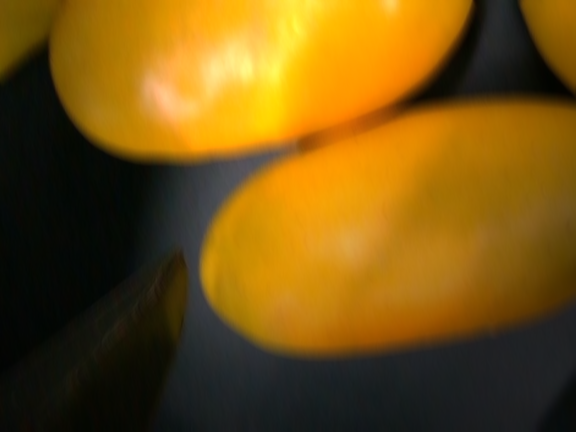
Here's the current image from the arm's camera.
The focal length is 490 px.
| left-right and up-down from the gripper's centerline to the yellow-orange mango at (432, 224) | 0.9cm to the right, then 1.0cm up. |
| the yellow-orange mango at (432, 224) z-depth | 9.9cm. |
